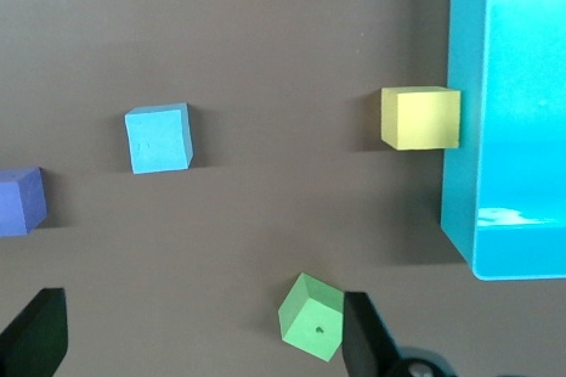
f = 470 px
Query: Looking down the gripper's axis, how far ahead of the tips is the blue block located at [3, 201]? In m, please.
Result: around 0.328 m
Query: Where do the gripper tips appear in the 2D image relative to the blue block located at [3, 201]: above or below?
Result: below
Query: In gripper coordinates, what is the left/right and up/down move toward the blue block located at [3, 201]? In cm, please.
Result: 23.6 cm to the left, 5.2 cm down
